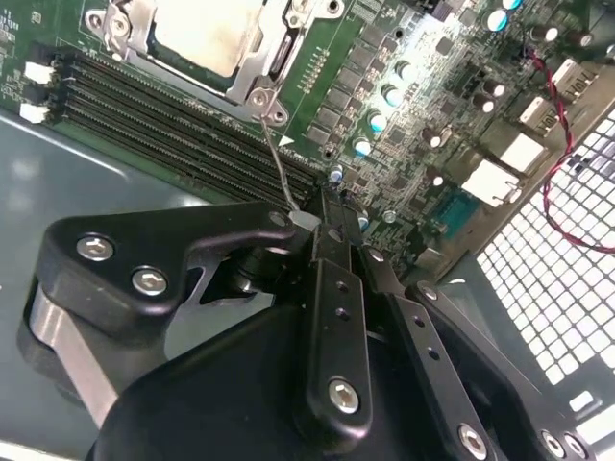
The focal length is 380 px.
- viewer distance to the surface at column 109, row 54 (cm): 18.1
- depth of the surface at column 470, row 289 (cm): 18.4
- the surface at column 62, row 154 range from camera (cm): 19.6
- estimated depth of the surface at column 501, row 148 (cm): 17.6
